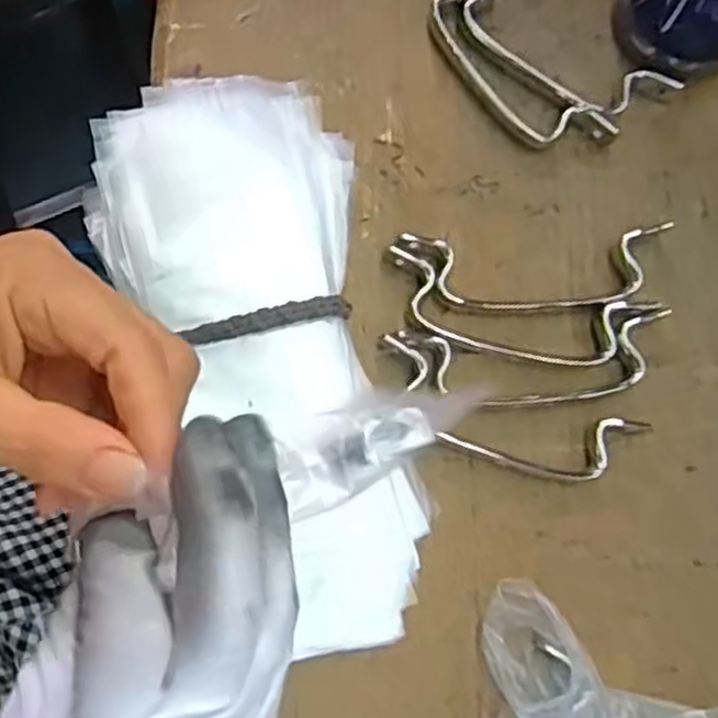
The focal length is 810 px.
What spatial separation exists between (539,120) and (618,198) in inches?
2.24

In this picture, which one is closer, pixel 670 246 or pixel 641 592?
pixel 641 592

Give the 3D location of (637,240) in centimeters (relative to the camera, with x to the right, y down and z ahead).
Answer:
(13.2, -5.7, 43.5)

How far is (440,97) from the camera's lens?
17.67 inches

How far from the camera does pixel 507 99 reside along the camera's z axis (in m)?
0.451

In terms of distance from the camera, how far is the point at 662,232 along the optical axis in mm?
436

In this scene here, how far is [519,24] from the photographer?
0.465 metres

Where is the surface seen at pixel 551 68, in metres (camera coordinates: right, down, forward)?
(0.096, -0.152, 0.459)

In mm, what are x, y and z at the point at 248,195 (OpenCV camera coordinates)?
(-56, -78, 390)

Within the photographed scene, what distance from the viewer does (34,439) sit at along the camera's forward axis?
193 mm

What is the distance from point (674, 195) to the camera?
17.78 inches

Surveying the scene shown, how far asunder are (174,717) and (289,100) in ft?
1.017

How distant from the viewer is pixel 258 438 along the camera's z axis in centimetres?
22.1

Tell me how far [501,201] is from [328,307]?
118mm

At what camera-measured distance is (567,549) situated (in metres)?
0.396

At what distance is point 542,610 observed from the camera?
375 millimetres

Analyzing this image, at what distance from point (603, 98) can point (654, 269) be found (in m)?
0.096

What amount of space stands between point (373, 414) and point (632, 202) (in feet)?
0.749

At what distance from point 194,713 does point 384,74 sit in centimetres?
35.8
